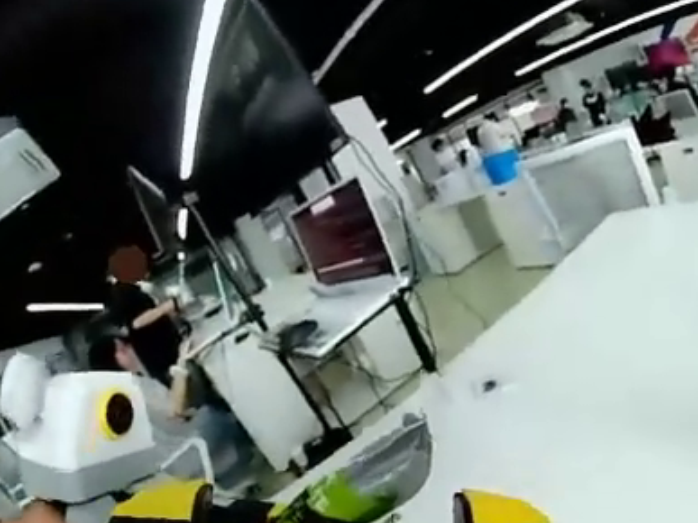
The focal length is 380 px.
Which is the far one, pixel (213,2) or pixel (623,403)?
Pixel (213,2).
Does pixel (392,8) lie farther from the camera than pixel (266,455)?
Yes.
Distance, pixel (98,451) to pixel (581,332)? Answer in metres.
Approximately 0.6 metres.
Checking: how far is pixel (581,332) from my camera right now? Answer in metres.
Approximately 0.5 metres.
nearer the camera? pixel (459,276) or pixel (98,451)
Pixel (98,451).
